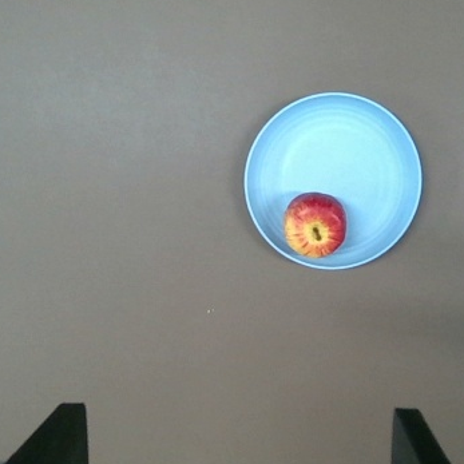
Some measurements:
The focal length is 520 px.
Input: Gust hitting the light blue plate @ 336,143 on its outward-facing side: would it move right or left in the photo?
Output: left
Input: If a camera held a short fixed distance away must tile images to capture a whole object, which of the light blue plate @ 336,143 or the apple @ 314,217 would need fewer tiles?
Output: the apple
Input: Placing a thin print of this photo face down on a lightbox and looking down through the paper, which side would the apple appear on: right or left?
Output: left
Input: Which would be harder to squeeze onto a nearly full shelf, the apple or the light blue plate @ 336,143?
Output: the light blue plate
